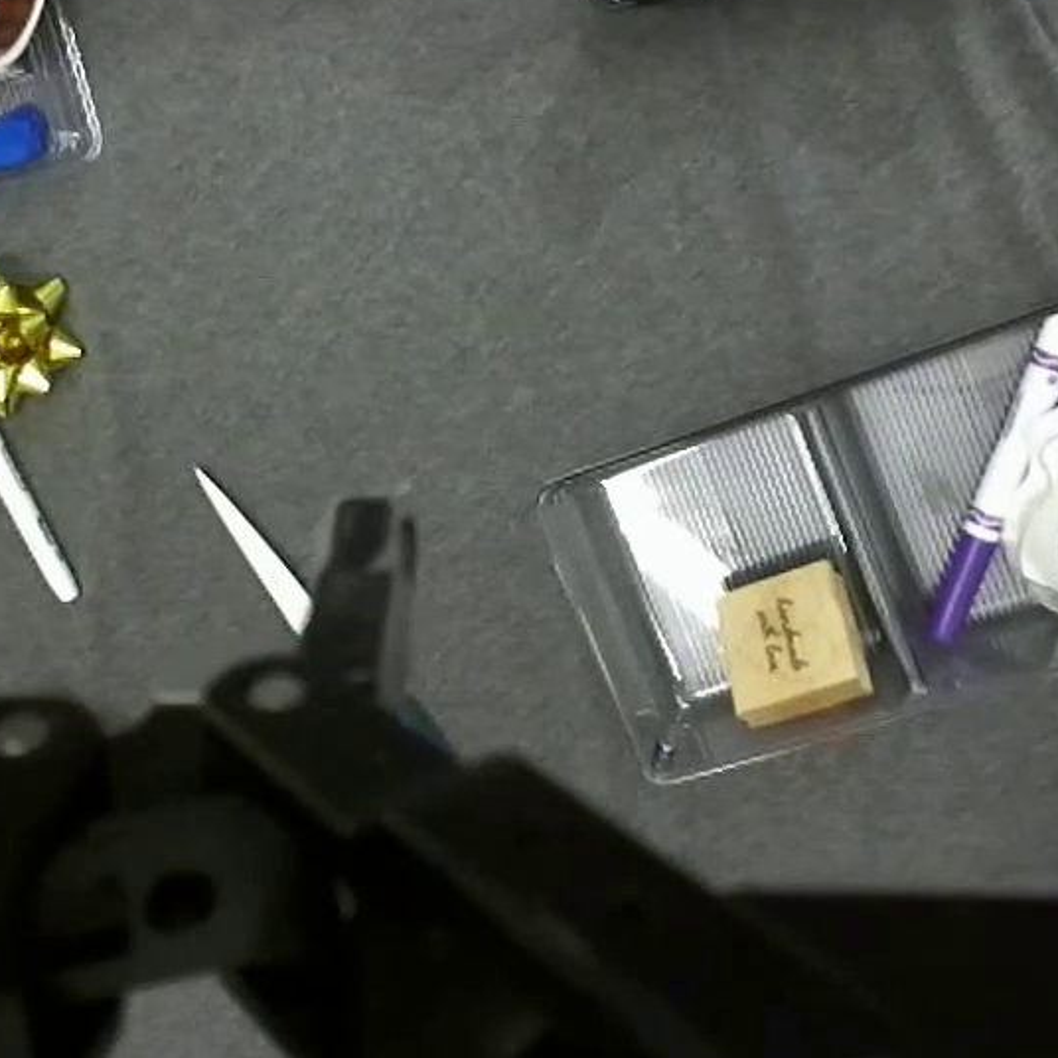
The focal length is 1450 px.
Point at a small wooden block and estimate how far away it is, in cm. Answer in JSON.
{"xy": [794, 644], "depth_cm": 56.5}
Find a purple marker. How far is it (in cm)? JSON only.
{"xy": [1005, 484], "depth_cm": 56.6}
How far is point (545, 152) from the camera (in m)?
0.59
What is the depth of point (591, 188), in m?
0.59
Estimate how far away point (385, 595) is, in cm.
13.7
